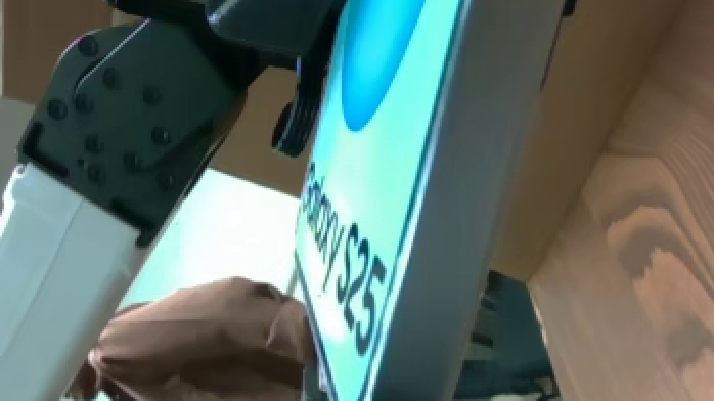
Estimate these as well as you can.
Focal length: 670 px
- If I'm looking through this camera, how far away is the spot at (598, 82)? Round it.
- Around 0.76 metres
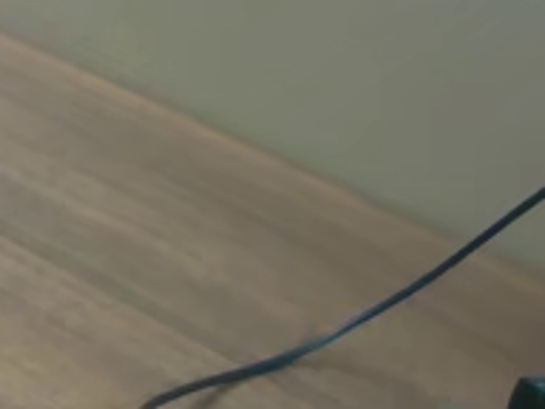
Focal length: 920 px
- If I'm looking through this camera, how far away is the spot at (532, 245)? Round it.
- Around 0.65 metres
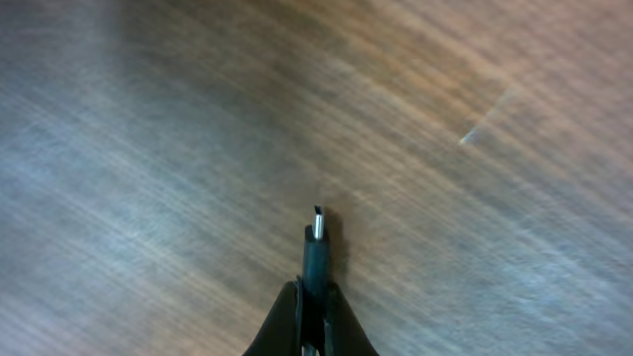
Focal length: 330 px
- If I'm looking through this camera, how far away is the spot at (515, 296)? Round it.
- Around 0.09 metres
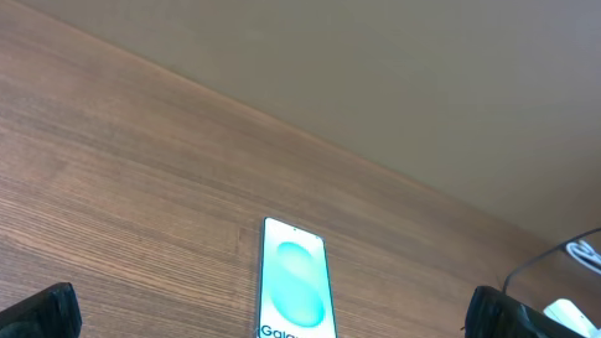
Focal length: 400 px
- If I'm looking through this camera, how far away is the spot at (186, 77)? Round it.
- Around 0.58 metres
